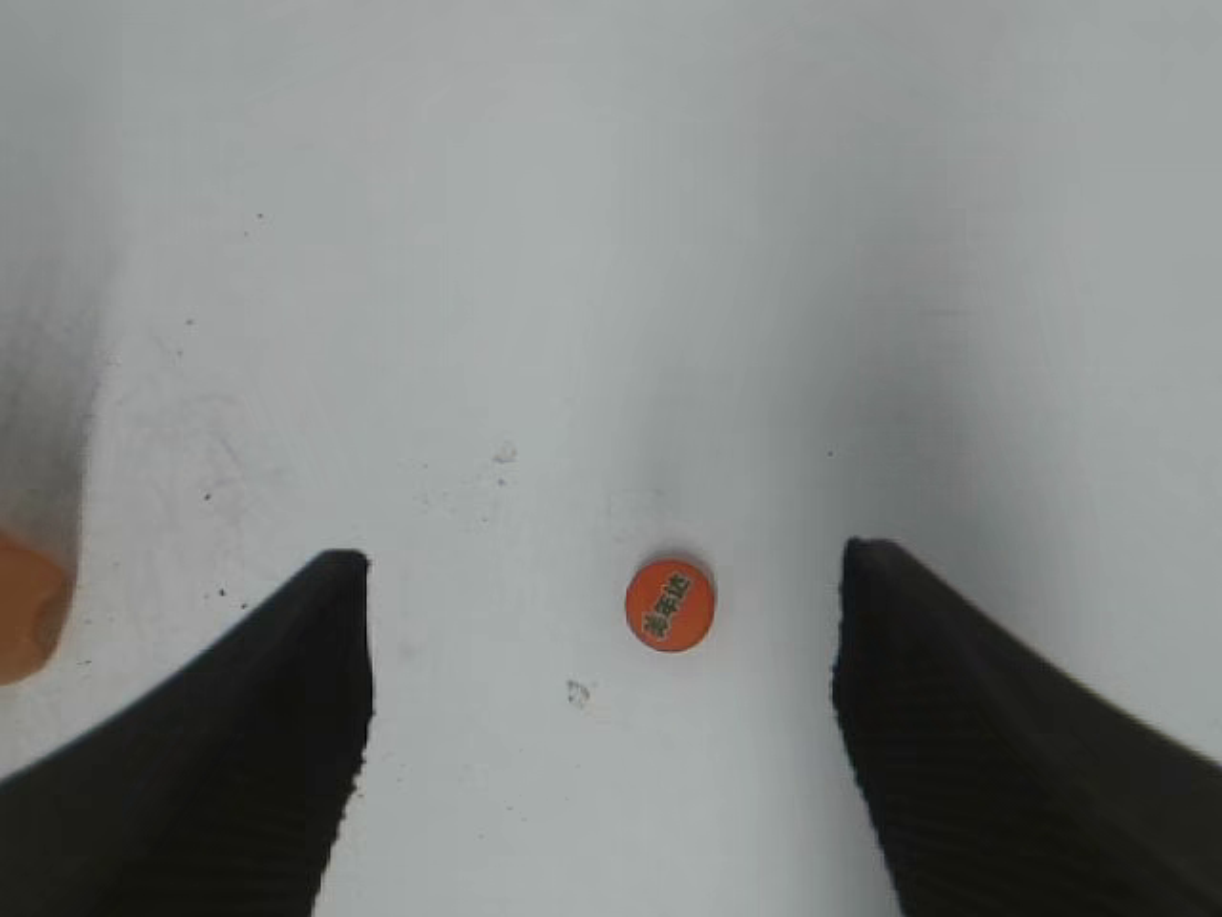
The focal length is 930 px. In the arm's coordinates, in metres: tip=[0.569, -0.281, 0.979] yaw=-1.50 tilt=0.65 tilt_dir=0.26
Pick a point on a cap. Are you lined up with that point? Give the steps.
Cap: at (667, 600)
Spot straight below the gripper: (678, 619)
Offset right in the image: about -0.004 m
Offset up in the image: about 0.006 m
Image right, in the arm's axes = (cos(yaw), sin(yaw)) = (cos(-1.50), sin(-1.50)) = (0.071, -0.997)
Image up, in the arm's axes = (-sin(yaw), cos(yaw)) = (0.997, 0.071)
Move = offset right * image right + offset up * image up = -0.004 * (0.071, -0.997) + 0.006 * (0.997, 0.071) = (0.006, 0.004) m
New position = tip + move = (0.569, -0.281) + (0.006, 0.004) = (0.575, -0.277) m
Distance to move = sqrt(0.006^2 + 0.004^2) = 0.007 m
Lined up (within 0.02 m)? 0.007 < 0.02, so yes
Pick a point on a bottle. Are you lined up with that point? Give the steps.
Bottle: at (29, 608)
Spot straight below the gripper: (678, 619)
Offset right in the image: about -0.221 m
Offset up in the image: about 0.008 m
Image right, in the arm's axes = (cos(yaw), sin(yaw)) = (cos(-1.50), sin(-1.50)) = (0.071, -0.997)
Image up, in the arm's axes = (-sin(yaw), cos(yaw)) = (0.997, 0.071)
Move = offset right * image right + offset up * image up = -0.221 * (0.071, -0.997) + 0.008 * (0.997, 0.071) = (-0.008, 0.221) m
New position = tip + move = (0.569, -0.281) + (-0.008, 0.221) = (0.561, -0.060) m
Distance to move = sqrt((-0.008)^2 + 0.221^2) = 0.221 m
Lined up (within 0.02 m)? 0.221 >= 0.02, so no
